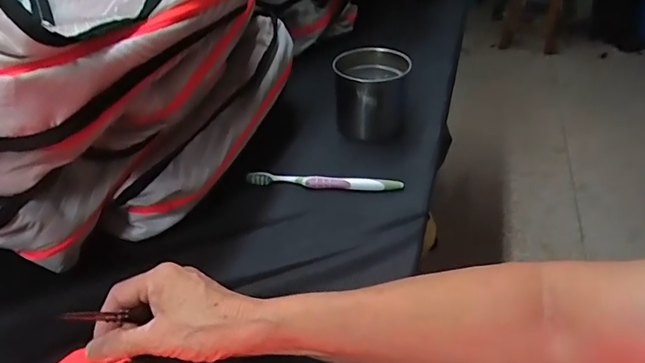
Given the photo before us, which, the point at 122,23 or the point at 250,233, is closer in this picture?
the point at 122,23

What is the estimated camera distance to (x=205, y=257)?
46.4cm

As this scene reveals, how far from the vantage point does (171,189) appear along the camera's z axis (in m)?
0.44

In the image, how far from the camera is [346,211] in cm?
51.9

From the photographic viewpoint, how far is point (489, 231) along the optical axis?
1592mm

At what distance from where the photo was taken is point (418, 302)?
12.79 inches

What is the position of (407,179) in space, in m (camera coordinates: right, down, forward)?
(0.103, -0.002, 0.553)

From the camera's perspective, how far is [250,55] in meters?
0.59

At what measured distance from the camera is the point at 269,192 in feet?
1.78

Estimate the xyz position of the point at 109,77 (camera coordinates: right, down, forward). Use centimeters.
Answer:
(-15.6, -7.6, 33.3)

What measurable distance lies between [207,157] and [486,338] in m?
0.32

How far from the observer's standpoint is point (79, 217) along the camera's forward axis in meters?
0.40

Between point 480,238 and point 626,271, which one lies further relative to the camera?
point 480,238

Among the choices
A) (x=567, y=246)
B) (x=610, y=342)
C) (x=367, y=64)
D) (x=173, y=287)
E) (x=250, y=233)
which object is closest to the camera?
(x=610, y=342)

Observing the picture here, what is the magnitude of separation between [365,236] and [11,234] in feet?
1.06

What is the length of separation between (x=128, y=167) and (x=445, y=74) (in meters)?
0.75

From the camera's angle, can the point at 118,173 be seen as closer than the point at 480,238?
Yes

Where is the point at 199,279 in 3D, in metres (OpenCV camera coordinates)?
(-0.094, 0.075, 0.348)

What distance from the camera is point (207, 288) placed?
344 millimetres

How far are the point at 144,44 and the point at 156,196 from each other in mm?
151

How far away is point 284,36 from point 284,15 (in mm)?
254

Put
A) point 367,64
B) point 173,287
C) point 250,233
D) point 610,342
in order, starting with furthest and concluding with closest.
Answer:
1. point 367,64
2. point 250,233
3. point 173,287
4. point 610,342

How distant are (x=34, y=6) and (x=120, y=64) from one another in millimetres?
175
